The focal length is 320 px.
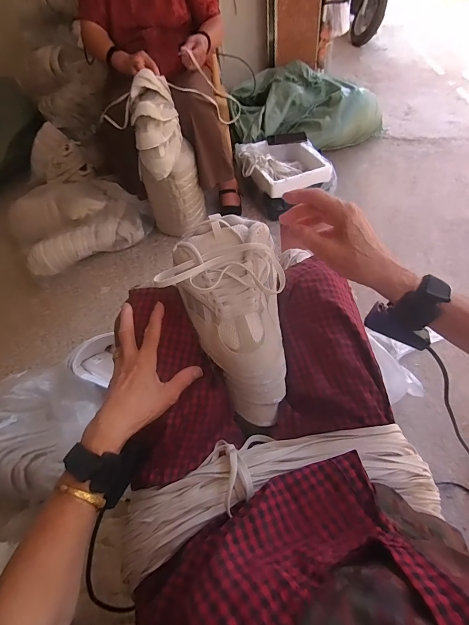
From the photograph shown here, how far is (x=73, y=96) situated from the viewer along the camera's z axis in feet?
4.547

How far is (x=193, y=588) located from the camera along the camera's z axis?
245 millimetres

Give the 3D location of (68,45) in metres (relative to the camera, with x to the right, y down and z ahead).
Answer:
(-0.692, -1.111, 1.336)

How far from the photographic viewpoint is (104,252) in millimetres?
1267

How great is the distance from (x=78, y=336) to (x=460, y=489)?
1.089 metres

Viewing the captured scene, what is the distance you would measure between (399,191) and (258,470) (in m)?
1.462

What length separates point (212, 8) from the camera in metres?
1.074

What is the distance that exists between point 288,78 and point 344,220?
145.4 centimetres

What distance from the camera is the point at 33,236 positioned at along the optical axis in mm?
1257

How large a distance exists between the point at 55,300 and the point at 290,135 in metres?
1.125

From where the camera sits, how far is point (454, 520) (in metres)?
0.670

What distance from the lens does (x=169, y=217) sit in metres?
1.192

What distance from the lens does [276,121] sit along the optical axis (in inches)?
54.90

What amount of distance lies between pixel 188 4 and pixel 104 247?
84.7 centimetres

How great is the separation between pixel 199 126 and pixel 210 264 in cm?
84.4

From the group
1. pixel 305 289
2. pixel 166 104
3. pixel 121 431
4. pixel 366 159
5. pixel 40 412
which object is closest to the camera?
pixel 121 431

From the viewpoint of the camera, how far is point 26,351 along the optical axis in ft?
3.301

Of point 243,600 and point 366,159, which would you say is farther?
point 366,159

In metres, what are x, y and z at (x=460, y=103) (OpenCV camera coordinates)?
(1.361, -1.257, 1.931)

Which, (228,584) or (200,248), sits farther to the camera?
(200,248)

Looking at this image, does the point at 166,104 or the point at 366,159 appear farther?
the point at 366,159

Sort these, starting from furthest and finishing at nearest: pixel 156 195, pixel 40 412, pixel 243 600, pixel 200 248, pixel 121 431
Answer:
pixel 156 195, pixel 40 412, pixel 200 248, pixel 121 431, pixel 243 600

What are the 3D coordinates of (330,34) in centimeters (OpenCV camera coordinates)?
(48.0, -139.1, 160.6)
